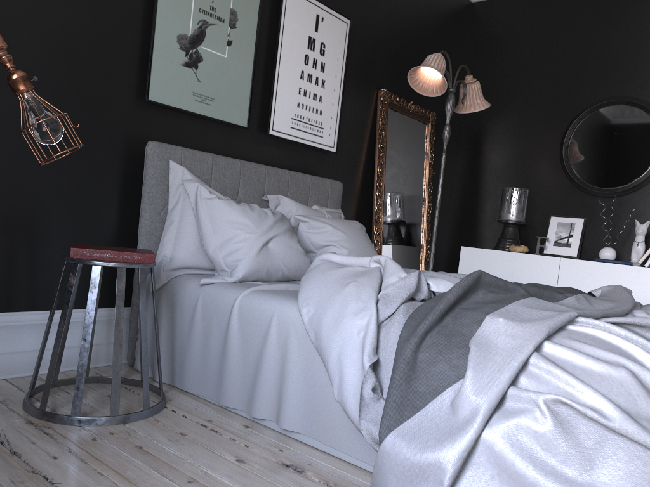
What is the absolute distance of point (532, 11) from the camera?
5697mm

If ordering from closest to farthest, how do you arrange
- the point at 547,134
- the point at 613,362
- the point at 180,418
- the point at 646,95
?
1. the point at 613,362
2. the point at 180,418
3. the point at 646,95
4. the point at 547,134

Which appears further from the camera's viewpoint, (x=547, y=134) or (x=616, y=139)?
(x=547, y=134)

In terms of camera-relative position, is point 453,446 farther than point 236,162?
No

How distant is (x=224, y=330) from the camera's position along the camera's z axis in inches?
106

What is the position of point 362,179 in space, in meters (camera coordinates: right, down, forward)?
(0.33, -0.66, 4.94)

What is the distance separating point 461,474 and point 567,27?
5196mm

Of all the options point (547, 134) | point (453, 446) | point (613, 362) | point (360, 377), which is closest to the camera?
point (453, 446)

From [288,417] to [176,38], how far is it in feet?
7.46

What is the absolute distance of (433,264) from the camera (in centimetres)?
613

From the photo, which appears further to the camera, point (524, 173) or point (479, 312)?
point (524, 173)

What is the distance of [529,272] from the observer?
16.3 ft

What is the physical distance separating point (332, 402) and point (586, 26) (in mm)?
4825

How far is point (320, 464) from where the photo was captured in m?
2.19

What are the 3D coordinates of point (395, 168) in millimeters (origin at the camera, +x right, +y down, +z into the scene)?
(645, -795, 5177)

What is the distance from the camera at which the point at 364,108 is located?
15.9 feet

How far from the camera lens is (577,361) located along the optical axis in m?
1.71

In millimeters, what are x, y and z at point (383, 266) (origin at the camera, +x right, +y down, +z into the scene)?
(268, 52, 2599)

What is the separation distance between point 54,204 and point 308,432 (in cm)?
176

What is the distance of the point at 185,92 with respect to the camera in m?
3.38

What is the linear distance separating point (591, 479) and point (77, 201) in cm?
268

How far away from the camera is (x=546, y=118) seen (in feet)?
18.3

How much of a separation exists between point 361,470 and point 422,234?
3674 mm
